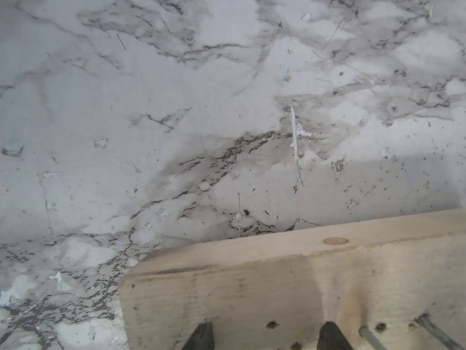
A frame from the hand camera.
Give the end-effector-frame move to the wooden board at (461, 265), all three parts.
right by 8.9 cm / up by 1.9 cm / forward by 1.7 cm
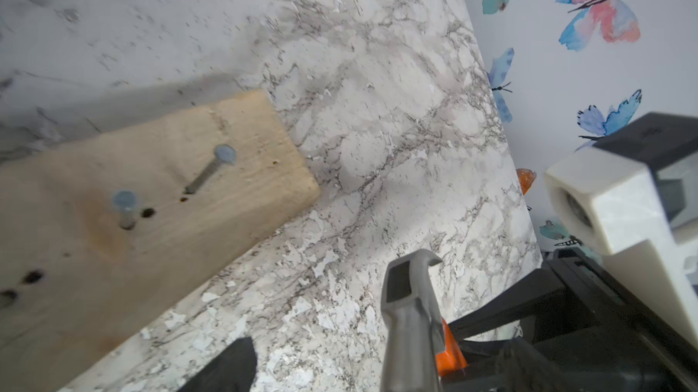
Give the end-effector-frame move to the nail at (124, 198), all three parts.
left by 11.7 cm / up by 3.5 cm / forward by 4.7 cm
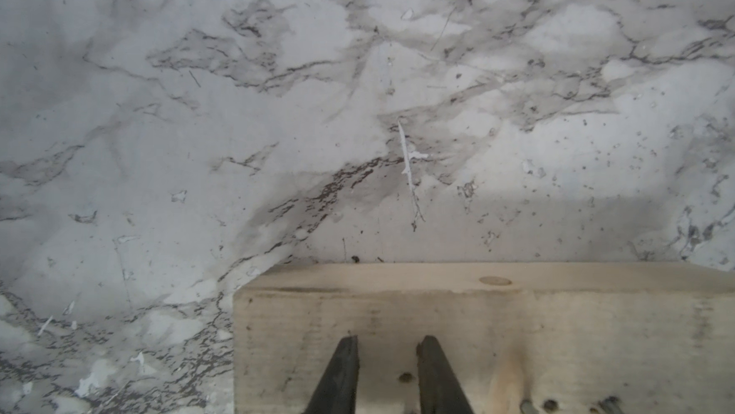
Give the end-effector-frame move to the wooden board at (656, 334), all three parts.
right by 8.0 cm / up by 1.5 cm / back by 0.7 cm
